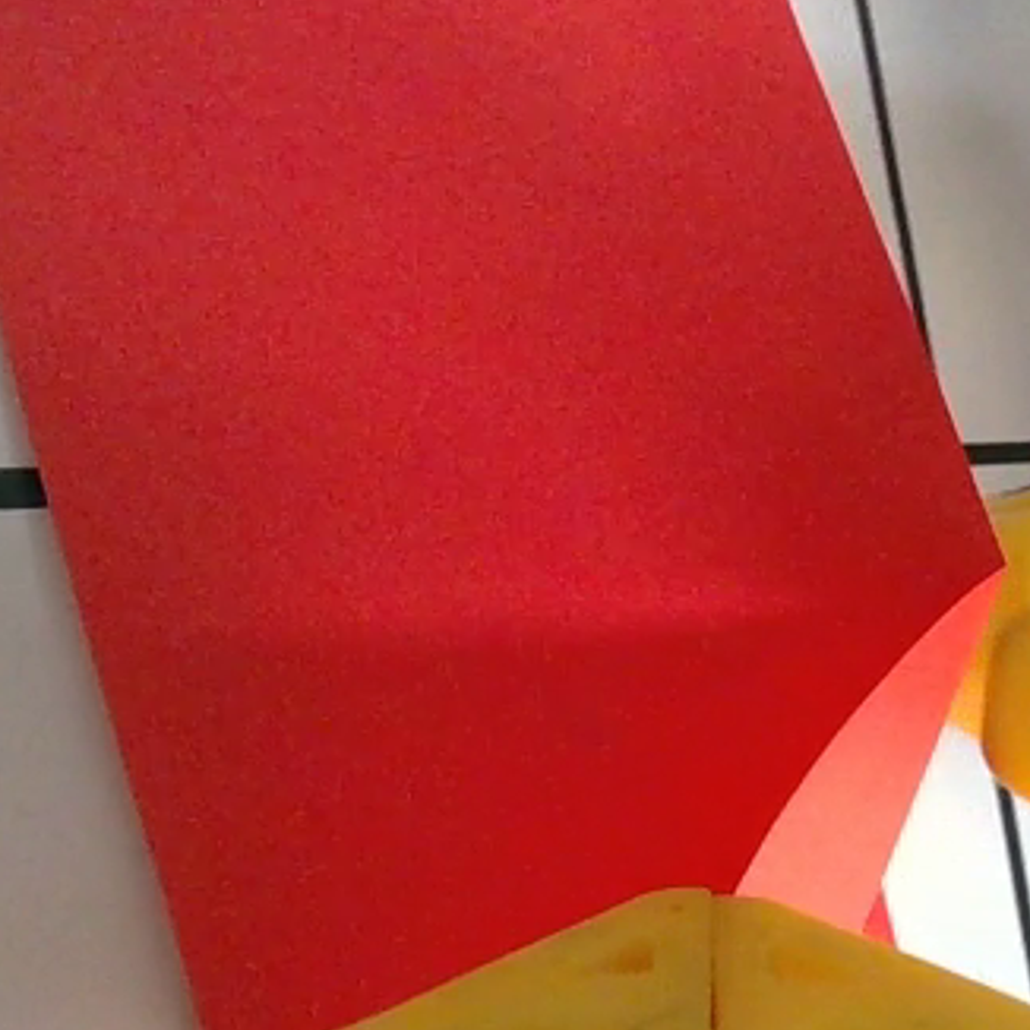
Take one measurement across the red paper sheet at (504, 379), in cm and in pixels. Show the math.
Real span ≈ 9.8 cm
Opposite edges: (55, 509), (890, 269)
Span in the image = √((890 − 55)² + (509 − 269)²) = 869 px
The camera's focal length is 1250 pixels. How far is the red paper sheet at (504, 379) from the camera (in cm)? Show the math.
Distance from the camera = focal length × real span / span in the image = 1250 × 9.8 / 869 = 14.1 cm
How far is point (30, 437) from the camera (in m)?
0.120
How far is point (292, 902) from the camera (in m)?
0.123
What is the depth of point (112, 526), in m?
0.122
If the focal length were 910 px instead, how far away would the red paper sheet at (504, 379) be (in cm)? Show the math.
Distance from the camera = focal length × real span / span in the image = 910 × 9.8 / 869 = 10.3 cm
